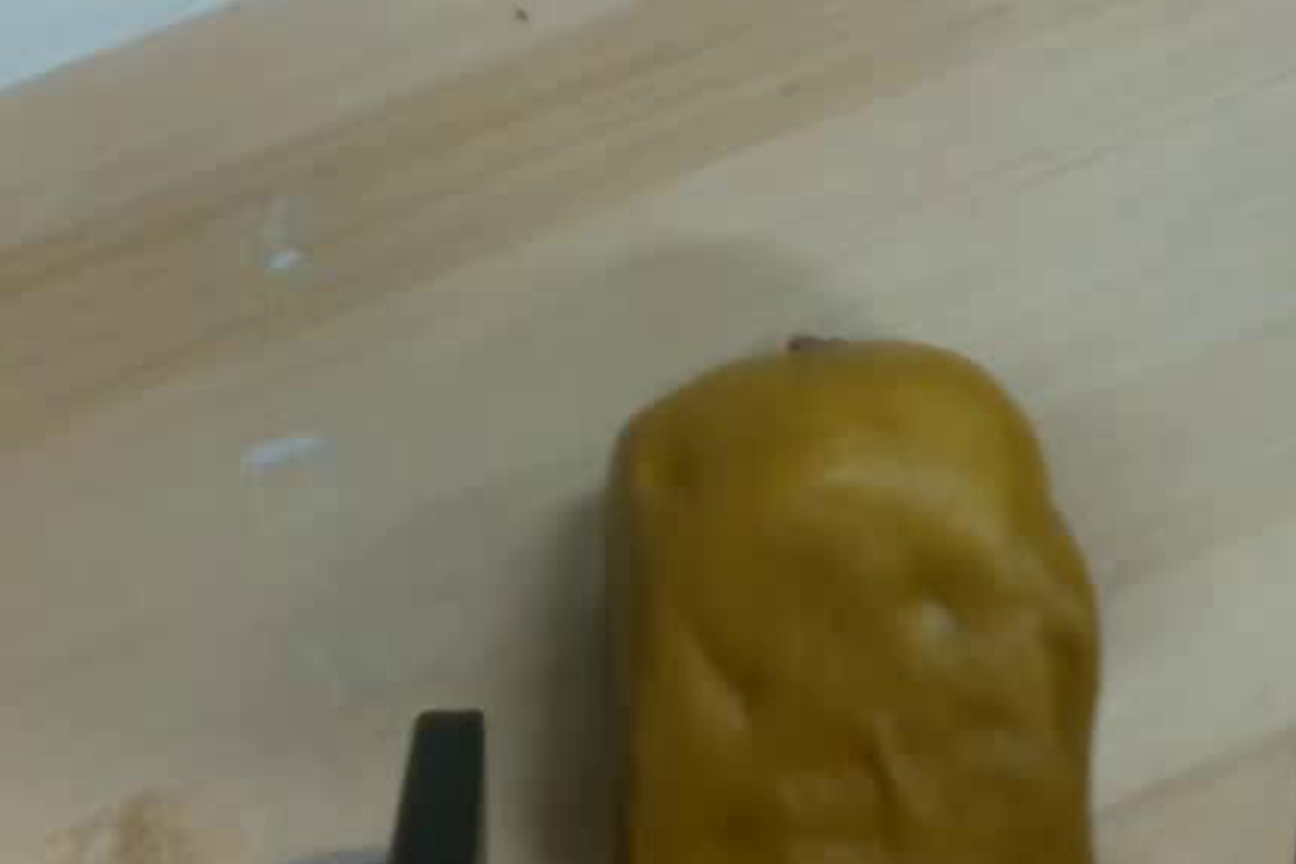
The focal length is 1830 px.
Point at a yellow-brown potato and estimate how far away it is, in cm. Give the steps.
Position in the image: (856, 658)
Edges: (628, 709), (1094, 692)
Apparent size = sqrt((1094 - 628)**2 + (709 - 692)**2) = 466 px
Physical size ~ 4.8 cm
Depth = focal length * physical size / apparent size = 1830 * 4.8 / 466 = 18.8 cm
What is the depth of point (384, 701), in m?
0.229
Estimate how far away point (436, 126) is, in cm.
23.8
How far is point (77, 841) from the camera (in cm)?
22.5
